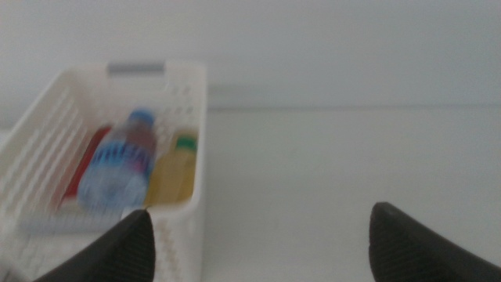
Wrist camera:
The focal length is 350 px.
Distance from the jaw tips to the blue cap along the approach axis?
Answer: Counting only the direction the gripper points, the blue cap is ahead of the jaw tips by 357 mm.
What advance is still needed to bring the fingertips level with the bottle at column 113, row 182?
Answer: The fingertips would draw level with the bottle at column 113, row 182 after a forward move of 227 mm.
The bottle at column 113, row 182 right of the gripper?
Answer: no
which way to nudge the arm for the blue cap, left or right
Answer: To bring the tool in line with the blue cap, nudge it left.
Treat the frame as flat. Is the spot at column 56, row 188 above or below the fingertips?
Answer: The spot at column 56, row 188 appears above the fingertips in the frame.
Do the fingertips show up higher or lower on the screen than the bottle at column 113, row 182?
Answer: The fingertips are lower in the picture.
